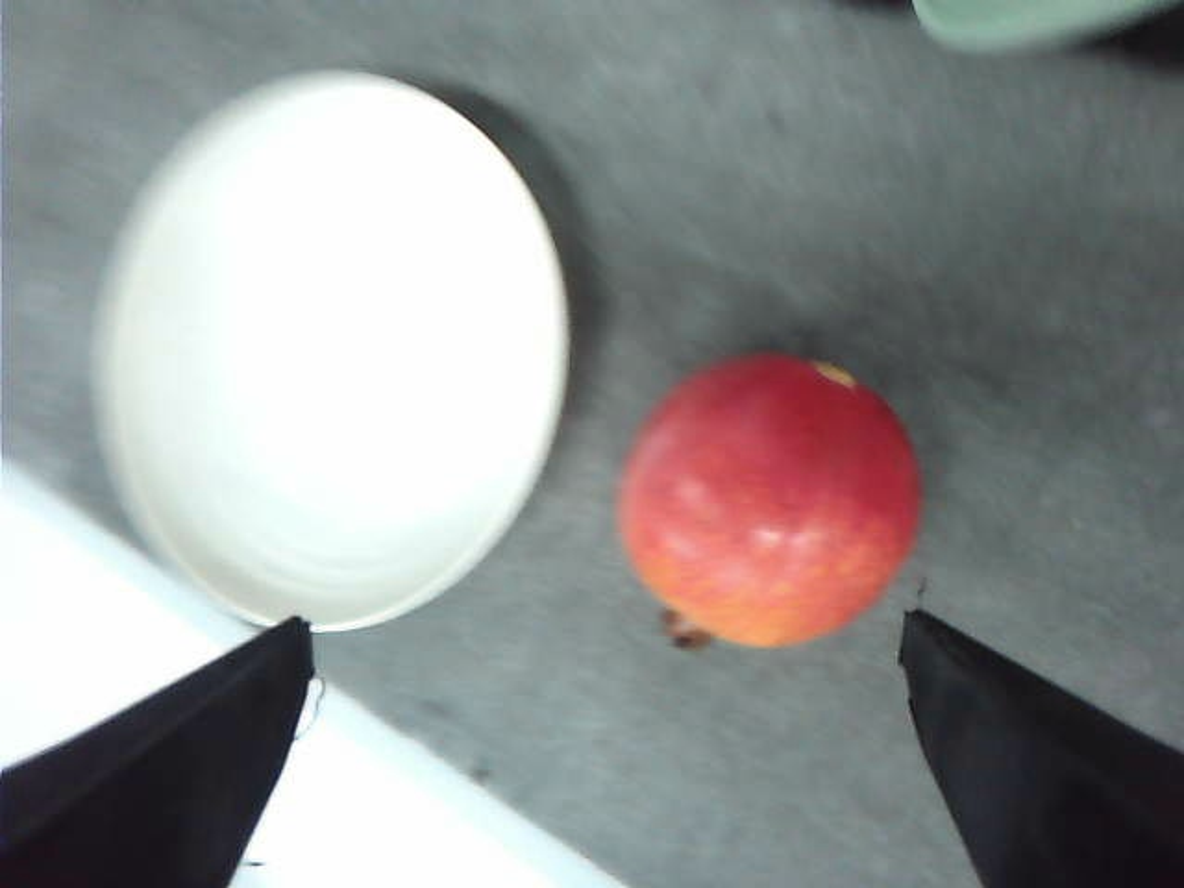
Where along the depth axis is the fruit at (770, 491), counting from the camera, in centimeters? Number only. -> 20
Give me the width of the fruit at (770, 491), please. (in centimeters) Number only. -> 8
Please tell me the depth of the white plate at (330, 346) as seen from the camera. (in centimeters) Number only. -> 32
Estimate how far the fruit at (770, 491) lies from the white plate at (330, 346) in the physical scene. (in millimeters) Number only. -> 198
